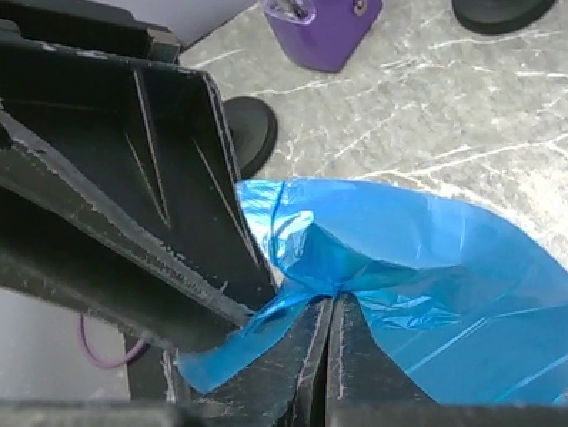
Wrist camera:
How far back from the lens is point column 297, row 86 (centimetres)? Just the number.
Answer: 66
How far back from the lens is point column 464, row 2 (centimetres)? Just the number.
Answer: 56
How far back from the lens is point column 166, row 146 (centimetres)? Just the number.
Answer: 17
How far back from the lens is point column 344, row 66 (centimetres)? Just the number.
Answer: 63
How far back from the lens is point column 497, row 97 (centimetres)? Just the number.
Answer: 51
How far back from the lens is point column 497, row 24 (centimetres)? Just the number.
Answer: 54
